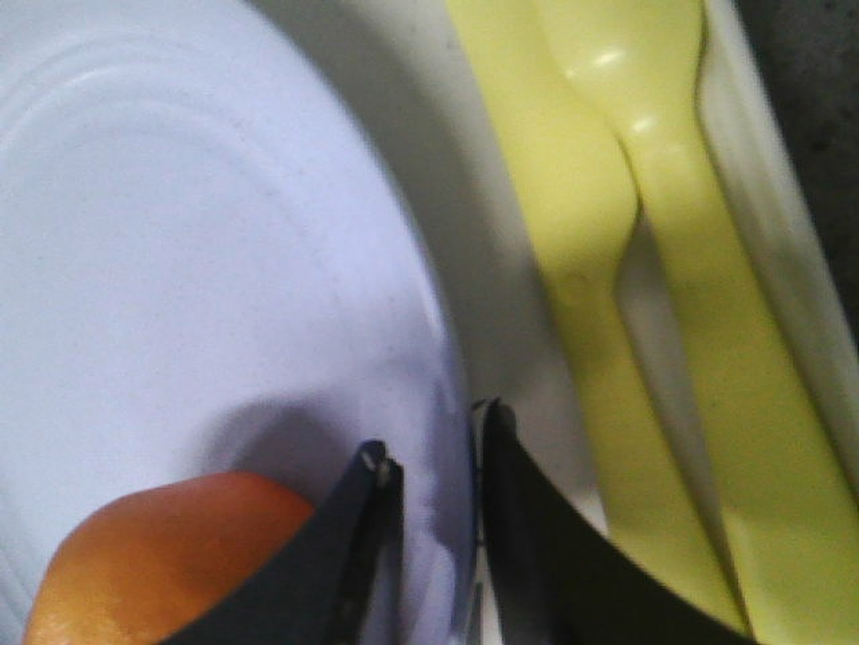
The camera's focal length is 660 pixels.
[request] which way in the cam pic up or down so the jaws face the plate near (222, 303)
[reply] up
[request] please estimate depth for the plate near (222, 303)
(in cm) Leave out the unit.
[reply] 16.9
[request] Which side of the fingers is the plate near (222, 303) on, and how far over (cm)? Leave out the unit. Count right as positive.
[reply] -5.5
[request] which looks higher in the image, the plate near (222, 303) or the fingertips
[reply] the plate near (222, 303)
